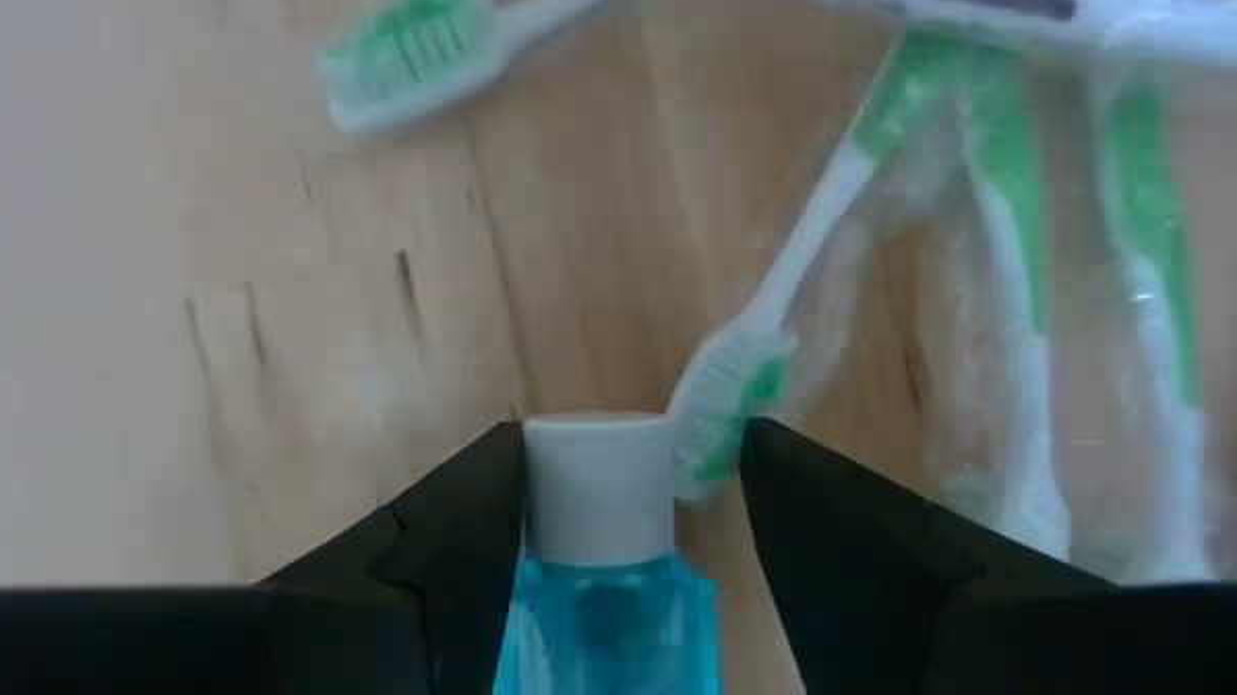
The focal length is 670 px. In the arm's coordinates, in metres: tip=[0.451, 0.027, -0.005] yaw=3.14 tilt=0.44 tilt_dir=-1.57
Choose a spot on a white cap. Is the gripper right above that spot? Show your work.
White cap: at (600, 454)
Going straight down, the gripper lands at: (641, 446)
Gap right in the picture ≈ -0.007 m
Gap up in the picture ≈ 0.000 m
Picture right, in the arm's axes = (cos(yaw), sin(yaw)) = (cos(3.14), sin(3.14)) = (-1.000, 0.002)
Picture up, in the arm's axes = (-sin(yaw), cos(yaw)) = (-0.002, -1.000)
Move = gap right × picture right + gap up × picture up = -0.007 × (-1.000, 0.002) + 0.000 × (-0.002, -1.000) = (0.007, 0.000) m
Goal = tip + move = (0.451, 0.027) + (0.007, 0.000) = (0.458, 0.027) m
Length of the move = √(0.007² + 0.000²) = 0.007 m
Lined up (within 0.02 m)? 0.007 < 0.02, so yes
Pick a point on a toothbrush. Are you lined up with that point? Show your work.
Toothbrush: at (439, 42)
Going straight down, the gripper lands at: (641, 446)
Gap right in the picture ≈ -0.034 m
Gap up in the picture ≈ 0.068 m
Picture right, in the arm's axes = (cos(yaw), sin(yaw)) = (cos(3.14), sin(3.14)) = (-1.000, 0.002)
Picture up, in the arm's axes = (-sin(yaw), cos(yaw)) = (-0.002, -1.000)
Move = gap right × picture right + gap up × picture up = -0.034 × (-1.000, 0.002) + 0.068 × (-0.002, -1.000) = (0.034, -0.068) m
Goal = tip + move = (0.451, 0.027) + (0.034, -0.068) = (0.485, -0.041) m
Length of the move = √(0.034² + (-0.068)²) = 0.076 m
Lined up (within 0.02 m)? 0.076 ≥ 0.02, so no
